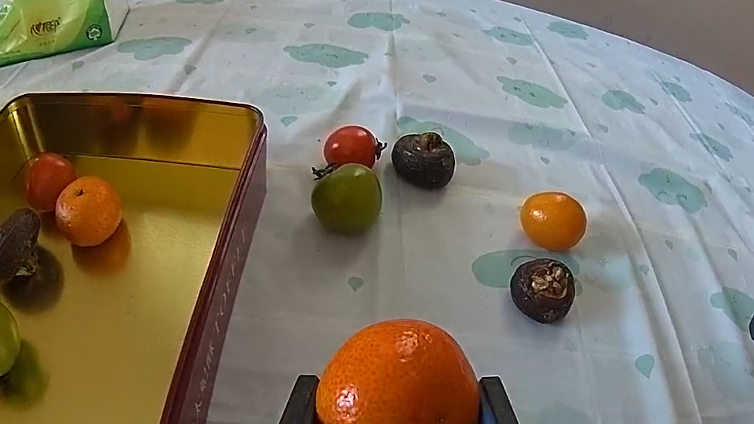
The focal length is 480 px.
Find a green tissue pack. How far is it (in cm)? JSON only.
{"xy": [59, 16], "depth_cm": 31.0}
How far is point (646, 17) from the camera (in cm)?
76.1
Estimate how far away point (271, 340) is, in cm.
21.0
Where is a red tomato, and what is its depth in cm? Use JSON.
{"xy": [351, 146], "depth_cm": 27.4}
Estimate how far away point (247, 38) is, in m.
0.384
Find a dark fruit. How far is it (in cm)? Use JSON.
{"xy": [12, 246], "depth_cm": 17.9}
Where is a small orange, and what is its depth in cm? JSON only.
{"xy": [553, 221], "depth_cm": 26.4}
